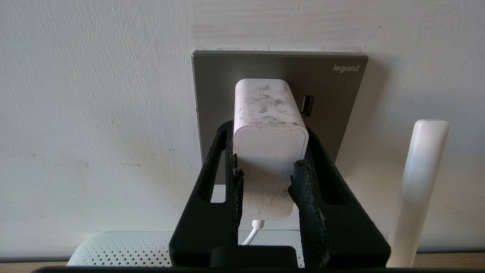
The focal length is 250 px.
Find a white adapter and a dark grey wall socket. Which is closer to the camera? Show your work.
White adapter: at (270, 114), depth ≈ 10.2 cm
Dark grey wall socket: at (333, 95), depth ≈ 13.7 cm
Comparison: 10.2 < 13.7
Answer: white adapter
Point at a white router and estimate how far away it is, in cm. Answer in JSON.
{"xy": [121, 246], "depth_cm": 20.2}
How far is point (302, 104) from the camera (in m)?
0.139
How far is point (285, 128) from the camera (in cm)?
9.6
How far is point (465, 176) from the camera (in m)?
0.195
